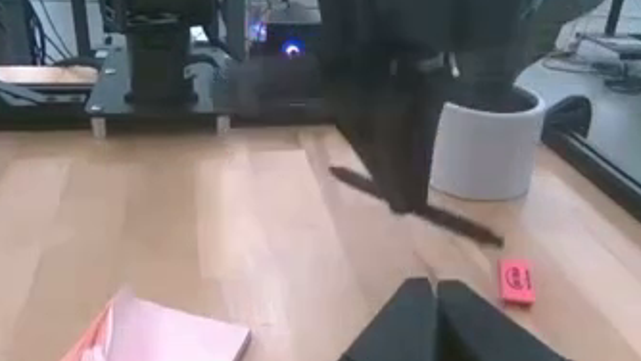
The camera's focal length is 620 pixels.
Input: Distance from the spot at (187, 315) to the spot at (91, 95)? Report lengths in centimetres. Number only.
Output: 32.0
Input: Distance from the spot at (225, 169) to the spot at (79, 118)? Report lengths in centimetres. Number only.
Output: 15.4
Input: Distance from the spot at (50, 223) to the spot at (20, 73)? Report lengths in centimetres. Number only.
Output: 31.9
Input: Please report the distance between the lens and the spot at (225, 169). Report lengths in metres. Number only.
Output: 0.521
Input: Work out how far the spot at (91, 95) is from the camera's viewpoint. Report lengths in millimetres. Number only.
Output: 588
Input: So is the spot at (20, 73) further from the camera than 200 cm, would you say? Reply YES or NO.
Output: NO
